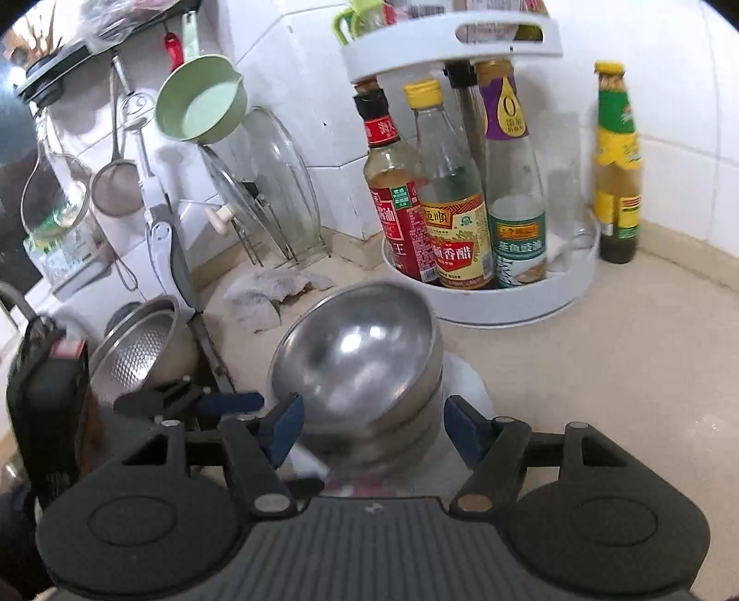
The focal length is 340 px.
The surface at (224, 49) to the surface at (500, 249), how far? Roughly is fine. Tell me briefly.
Looks like 66cm.

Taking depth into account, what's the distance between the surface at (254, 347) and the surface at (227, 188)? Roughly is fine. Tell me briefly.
~26cm

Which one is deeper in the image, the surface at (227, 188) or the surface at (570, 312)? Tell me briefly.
The surface at (227, 188) is further away.

